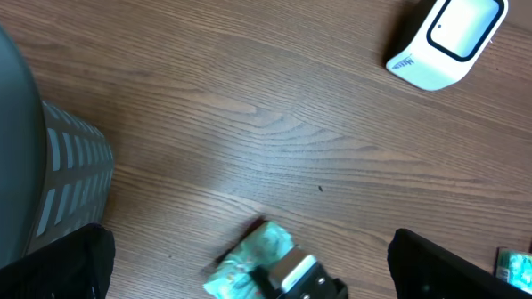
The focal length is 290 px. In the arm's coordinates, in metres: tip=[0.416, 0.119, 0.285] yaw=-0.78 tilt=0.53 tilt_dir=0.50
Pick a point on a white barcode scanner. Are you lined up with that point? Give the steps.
White barcode scanner: pixel (457, 17)
Where the gripper would land: (210, 175)
Error right in the picture ≈ 0.299 m
Error up in the picture ≈ 0.203 m
Picture right, in the arm's axes = (cos(yaw), sin(yaw)) = (cos(-0.78), sin(-0.78)) = (0.711, -0.703)
Picture up, in the arm's axes = (-sin(yaw), cos(yaw)) = (0.703, 0.711)
Move = error right × picture right + error up × picture up = 0.299 × (0.711, -0.703) + 0.203 × (0.703, 0.711) = (0.355, -0.066) m
New position = tip + move = (0.416, 0.119) + (0.355, -0.066) = (0.771, 0.053) m
Distance to move = √(0.355² + (-0.066)²) = 0.361 m
Lined up (within 0.02 m)? 0.361 ≥ 0.02, so no
